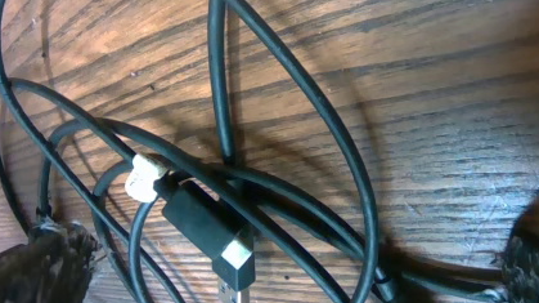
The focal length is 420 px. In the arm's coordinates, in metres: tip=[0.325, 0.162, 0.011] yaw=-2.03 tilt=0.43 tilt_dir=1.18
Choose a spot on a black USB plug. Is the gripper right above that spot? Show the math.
Black USB plug: at (203, 219)
Going straight down, the gripper lands at: (339, 192)
Offset right in the image ≈ -0.033 m
Offset up in the image ≈ -0.008 m
Image right, in the arm's axes = (cos(yaw), sin(yaw)) = (cos(-2.03), sin(-2.03)) = (-0.443, -0.896)
Image up, in the arm's axes = (-sin(yaw), cos(yaw)) = (0.896, -0.443)
Move = offset right × image right + offset up × image up = -0.033 × (-0.443, -0.896) + (-0.008) × (0.896, -0.443) = (0.007, 0.033) m
Target = tip + move = (0.325, 0.162) + (0.007, 0.033) = (0.332, 0.195) m
Distance to move = √(0.007² + 0.033²) = 0.034 m
Lined up (within 0.02 m)? 0.034 ≥ 0.02, so no
